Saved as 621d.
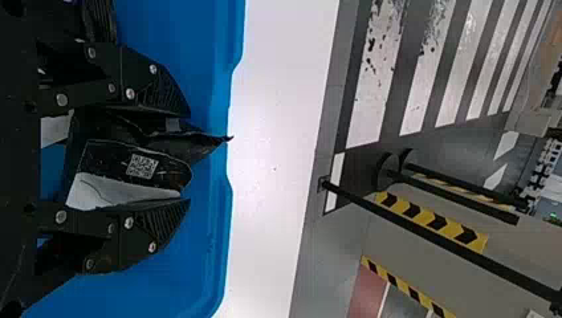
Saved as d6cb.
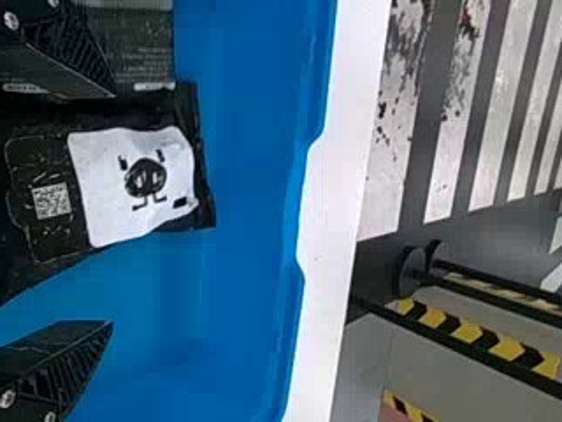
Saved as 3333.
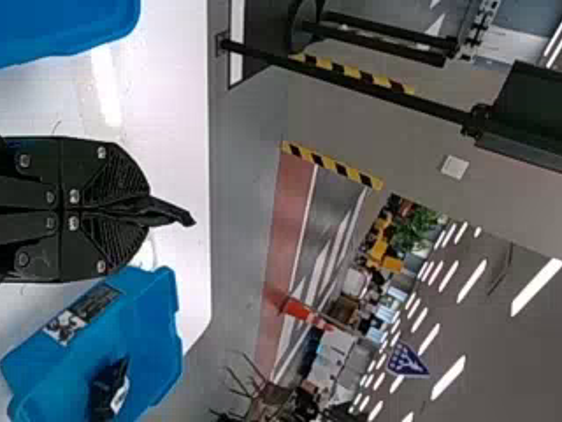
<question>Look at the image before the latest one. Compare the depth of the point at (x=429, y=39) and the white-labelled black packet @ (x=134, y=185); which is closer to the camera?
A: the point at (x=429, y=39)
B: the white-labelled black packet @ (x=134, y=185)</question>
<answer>B</answer>
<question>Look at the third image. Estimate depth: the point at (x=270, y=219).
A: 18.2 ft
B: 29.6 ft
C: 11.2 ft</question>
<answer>C</answer>
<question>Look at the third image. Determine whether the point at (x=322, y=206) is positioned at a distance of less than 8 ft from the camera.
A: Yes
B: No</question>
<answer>B</answer>
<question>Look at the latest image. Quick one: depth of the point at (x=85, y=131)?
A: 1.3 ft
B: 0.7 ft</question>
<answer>A</answer>
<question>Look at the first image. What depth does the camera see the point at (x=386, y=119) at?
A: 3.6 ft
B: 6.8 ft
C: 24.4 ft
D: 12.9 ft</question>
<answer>B</answer>
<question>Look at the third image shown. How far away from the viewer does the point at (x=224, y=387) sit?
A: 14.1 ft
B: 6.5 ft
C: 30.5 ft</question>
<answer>A</answer>
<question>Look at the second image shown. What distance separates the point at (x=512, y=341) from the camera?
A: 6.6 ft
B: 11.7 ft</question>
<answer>A</answer>
